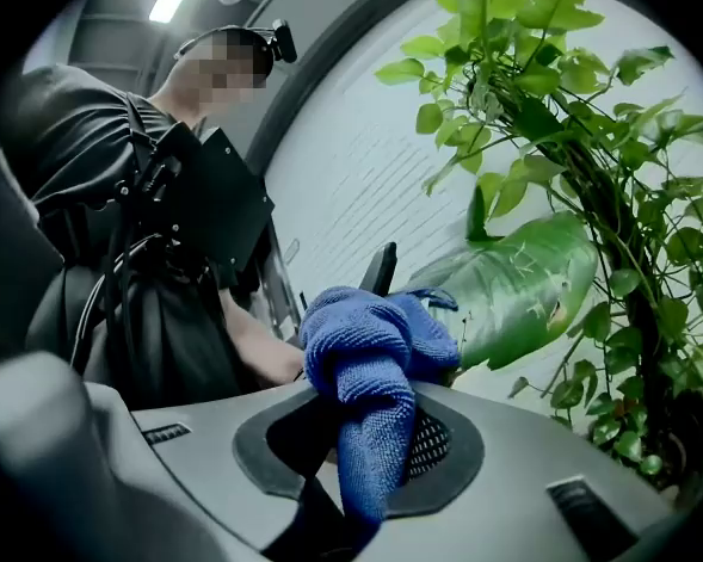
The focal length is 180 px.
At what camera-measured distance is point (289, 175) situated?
163.1cm

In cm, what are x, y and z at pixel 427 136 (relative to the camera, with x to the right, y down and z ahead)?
(36.8, -72.1, 71.4)

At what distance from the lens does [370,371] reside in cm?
6.8

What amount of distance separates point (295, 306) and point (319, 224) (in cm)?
73.2

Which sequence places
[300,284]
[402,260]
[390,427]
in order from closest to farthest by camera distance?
[390,427], [402,260], [300,284]

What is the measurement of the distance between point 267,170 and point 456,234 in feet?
7.884

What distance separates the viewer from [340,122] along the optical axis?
1127 millimetres

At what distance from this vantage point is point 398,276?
0.885 metres

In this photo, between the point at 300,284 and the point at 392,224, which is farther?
the point at 300,284

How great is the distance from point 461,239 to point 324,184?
1.041m

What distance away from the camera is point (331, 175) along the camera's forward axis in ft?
3.936

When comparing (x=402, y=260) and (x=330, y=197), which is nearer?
(x=402, y=260)

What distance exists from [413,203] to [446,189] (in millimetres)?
170

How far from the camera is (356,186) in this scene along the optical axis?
1045mm

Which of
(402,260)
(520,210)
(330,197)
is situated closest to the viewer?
(520,210)

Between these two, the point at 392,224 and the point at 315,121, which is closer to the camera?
the point at 392,224

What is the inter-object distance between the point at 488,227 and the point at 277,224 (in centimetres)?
182.0

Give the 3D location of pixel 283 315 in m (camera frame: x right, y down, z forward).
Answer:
(-0.809, 0.408, 2.068)

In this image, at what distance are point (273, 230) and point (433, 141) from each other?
1688mm

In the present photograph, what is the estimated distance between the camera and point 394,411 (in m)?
0.061

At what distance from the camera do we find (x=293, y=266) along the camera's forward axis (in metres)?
1.580

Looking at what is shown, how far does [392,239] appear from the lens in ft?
2.945

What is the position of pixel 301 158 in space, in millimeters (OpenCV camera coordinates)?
(-477, -1143, 1482)
